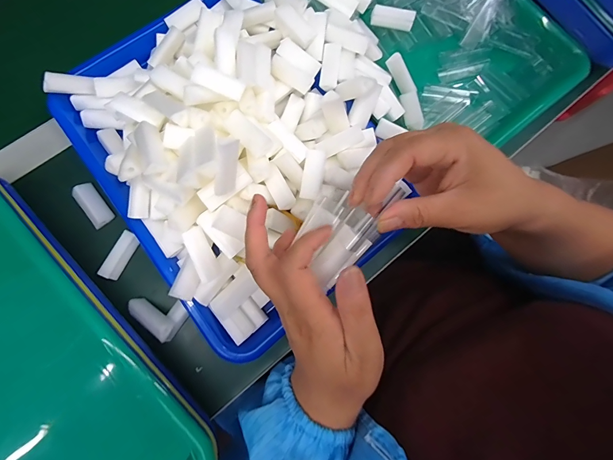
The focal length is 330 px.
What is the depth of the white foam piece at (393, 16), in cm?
37.6
